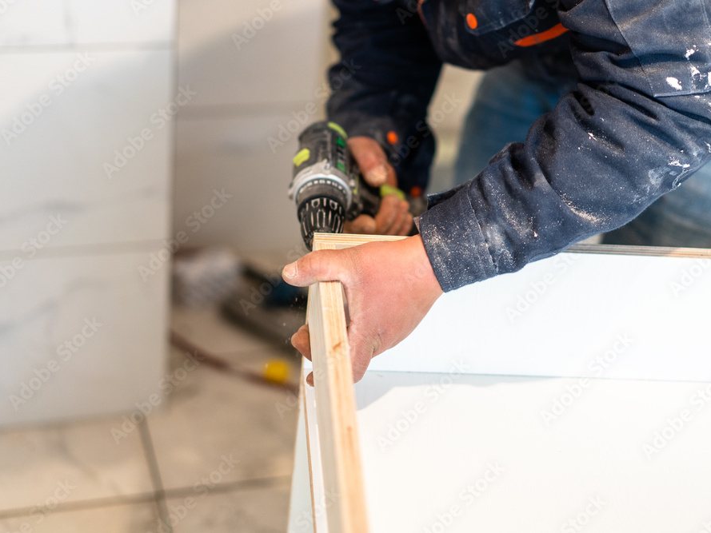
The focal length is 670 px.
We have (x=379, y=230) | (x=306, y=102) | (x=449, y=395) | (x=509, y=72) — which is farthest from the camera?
(x=306, y=102)

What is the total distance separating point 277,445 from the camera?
4.59ft

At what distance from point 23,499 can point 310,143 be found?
0.90m

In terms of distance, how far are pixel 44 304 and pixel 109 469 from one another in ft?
1.14

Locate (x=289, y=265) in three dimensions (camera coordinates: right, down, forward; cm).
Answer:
(-6, 0, 61)

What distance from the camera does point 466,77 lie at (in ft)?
6.04

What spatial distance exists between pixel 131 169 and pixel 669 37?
904 millimetres

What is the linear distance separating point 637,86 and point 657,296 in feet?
0.87

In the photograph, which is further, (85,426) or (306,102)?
(306,102)

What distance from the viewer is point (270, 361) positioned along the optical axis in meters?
1.55

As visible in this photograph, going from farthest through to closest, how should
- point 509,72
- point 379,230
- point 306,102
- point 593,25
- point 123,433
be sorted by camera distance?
1. point 306,102
2. point 123,433
3. point 509,72
4. point 379,230
5. point 593,25

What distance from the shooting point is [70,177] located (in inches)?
45.5

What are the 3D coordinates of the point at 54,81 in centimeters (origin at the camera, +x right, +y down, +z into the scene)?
(-48, -30, 107)

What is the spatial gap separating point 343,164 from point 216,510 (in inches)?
30.6

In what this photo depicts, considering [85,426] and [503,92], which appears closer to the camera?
[503,92]

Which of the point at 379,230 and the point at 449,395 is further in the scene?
the point at 379,230

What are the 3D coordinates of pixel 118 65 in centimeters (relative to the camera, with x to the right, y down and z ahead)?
(-38, -33, 109)

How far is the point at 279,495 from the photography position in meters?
1.32

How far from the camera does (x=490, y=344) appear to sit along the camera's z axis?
0.75m

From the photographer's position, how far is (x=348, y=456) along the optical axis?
0.49 meters

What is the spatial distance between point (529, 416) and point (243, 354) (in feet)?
3.19

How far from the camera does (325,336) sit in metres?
0.57

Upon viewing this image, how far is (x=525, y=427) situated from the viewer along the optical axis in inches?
27.6
